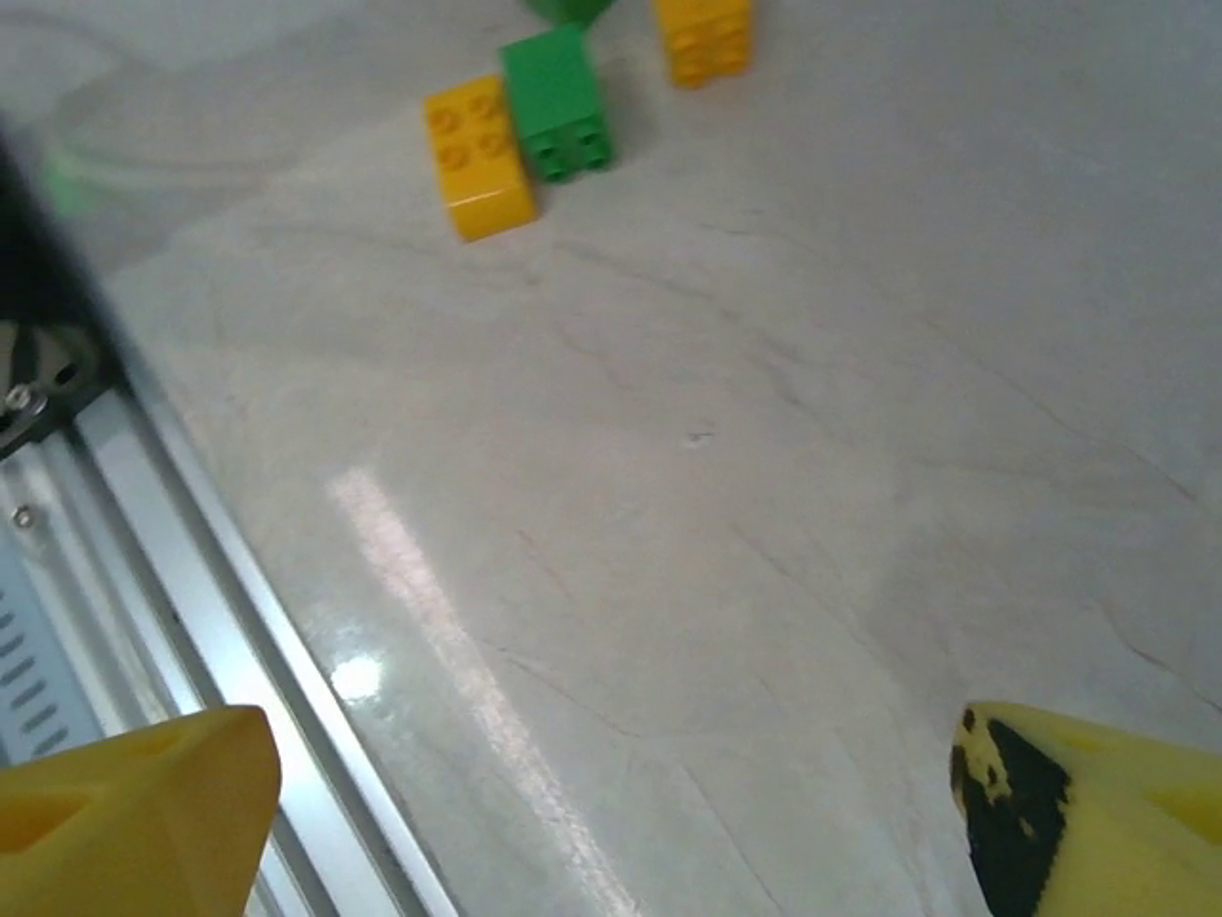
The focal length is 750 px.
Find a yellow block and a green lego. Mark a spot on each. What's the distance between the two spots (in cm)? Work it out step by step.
Yellow block: at (482, 176), depth: about 28.0 cm
Green lego: at (548, 75), depth: about 26.8 cm
Difference in the image plane: about 4.1 cm
Depth difference = 28.0 - 26.8 = 1.2 cm
Distance = sqrt(difference in the image plane^2 + depth difference^2) = sqrt(4.1^2 + 1.2^2) = 4.3 cm
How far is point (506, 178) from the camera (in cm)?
27.8
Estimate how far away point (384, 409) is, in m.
0.29
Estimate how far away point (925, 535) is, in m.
0.25
